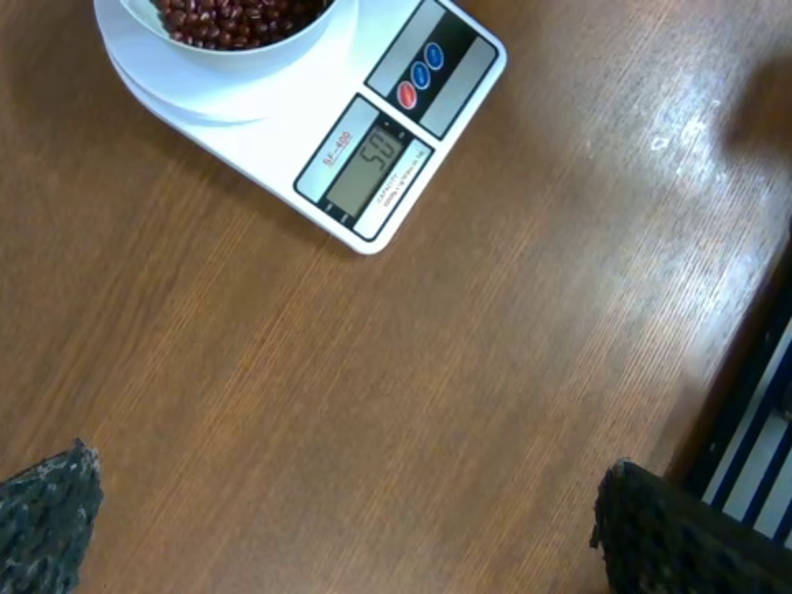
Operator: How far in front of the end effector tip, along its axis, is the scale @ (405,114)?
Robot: Approximately 25.4 centimetres.
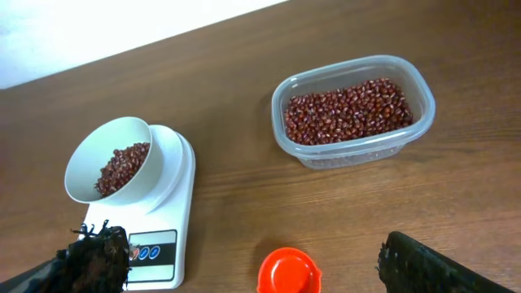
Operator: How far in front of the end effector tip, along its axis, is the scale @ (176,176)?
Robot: Approximately 22.0 centimetres.
